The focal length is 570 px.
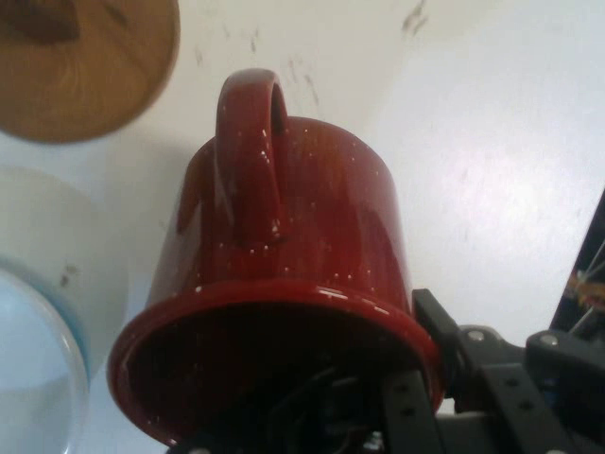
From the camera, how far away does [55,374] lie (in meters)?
0.36

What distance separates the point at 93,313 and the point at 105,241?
0.154 ft

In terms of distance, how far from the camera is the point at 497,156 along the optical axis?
0.36m

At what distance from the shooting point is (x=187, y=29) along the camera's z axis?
352 mm

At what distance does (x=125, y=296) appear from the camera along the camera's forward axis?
1.200ft

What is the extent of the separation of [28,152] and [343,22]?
0.690 ft

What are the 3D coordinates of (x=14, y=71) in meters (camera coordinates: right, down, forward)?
(-0.172, -0.092, 0.344)

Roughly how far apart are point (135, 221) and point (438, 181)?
0.633 feet

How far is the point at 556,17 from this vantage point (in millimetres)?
357

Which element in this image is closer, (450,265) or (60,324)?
(60,324)

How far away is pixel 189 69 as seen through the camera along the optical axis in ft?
1.16

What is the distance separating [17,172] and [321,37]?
0.21m

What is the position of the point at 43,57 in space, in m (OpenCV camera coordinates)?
(-0.154, -0.101, 0.343)

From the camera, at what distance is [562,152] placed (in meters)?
0.36

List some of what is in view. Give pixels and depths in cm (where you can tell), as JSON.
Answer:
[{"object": "bowl", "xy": [38, 340], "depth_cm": 35.8}, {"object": "red mug", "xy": [293, 236]}]

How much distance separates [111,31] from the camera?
339 millimetres
